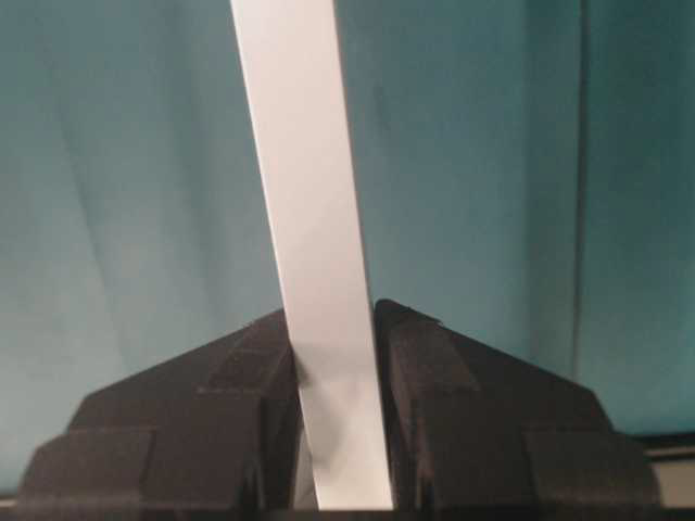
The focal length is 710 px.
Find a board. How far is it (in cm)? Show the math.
Location: (315, 249)
Edges: (276, 259), (362, 247)
Apparent size = sqrt((362 - 276)^2 + (259 - 247)^2) = 87 px
Physical size: about 1.4 cm
Distance = focal length * physical size / apparent size = 710 * 1.4 / 87 = 11.4 cm
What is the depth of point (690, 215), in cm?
47.7
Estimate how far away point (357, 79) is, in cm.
44.8
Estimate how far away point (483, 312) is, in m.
0.507
